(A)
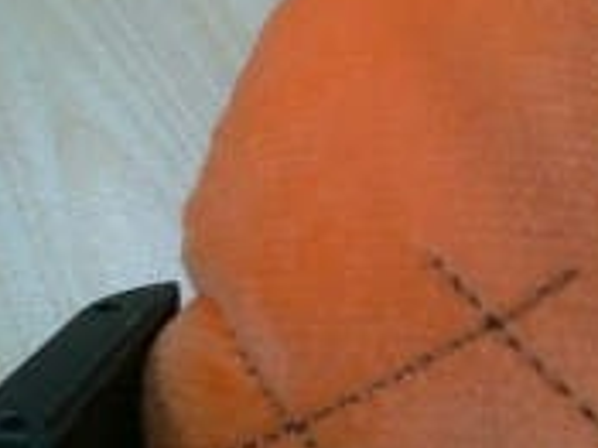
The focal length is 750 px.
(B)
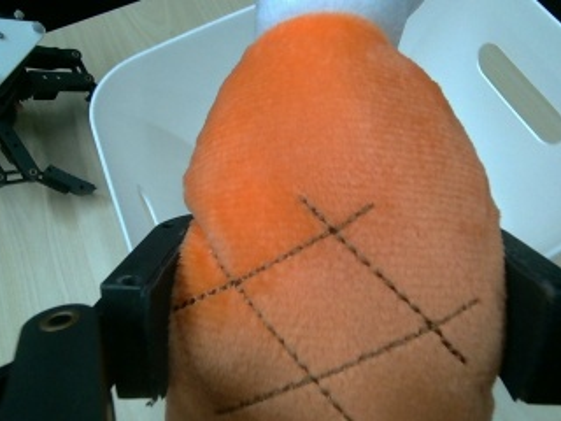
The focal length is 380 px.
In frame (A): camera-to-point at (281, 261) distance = 6.8 centimetres.
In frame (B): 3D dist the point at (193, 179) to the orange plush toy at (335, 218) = 2.9 centimetres.
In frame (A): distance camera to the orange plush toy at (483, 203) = 6.0 centimetres.
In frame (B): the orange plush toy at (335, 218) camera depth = 6.2 centimetres.
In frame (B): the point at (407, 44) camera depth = 29.7 centimetres.
